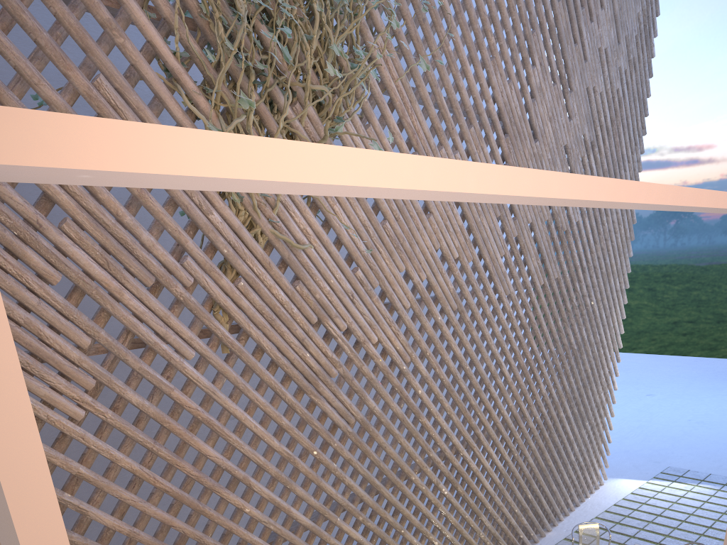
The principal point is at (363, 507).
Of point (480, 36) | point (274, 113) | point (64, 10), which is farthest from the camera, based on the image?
point (480, 36)

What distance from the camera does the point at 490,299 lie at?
2.92 meters

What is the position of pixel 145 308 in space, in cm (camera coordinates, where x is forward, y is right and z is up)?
(152, -57, 52)

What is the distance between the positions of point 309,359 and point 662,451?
490 cm

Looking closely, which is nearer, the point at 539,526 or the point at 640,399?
the point at 539,526

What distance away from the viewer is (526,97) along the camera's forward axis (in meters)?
2.78

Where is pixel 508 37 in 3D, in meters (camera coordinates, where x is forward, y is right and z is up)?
(2.57, 0.64, 2.07)

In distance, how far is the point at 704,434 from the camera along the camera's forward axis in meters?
6.21

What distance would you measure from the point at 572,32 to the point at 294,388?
2391 mm

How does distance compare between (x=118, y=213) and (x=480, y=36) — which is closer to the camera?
(x=118, y=213)

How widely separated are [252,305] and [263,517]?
0.68 metres

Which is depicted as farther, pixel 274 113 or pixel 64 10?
pixel 274 113

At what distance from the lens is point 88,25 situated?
2508 mm

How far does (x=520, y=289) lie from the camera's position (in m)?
3.12

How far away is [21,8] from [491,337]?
7.40ft

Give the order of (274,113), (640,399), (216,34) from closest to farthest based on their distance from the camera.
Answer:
1. (216,34)
2. (274,113)
3. (640,399)

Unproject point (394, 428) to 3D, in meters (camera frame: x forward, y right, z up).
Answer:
(2.47, 0.13, 0.33)

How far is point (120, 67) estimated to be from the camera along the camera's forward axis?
263cm

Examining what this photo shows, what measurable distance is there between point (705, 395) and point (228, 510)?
23.0 feet

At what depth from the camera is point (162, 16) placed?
142 cm

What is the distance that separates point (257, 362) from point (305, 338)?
225 mm

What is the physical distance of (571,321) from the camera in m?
3.77

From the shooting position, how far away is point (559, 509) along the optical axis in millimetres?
4469
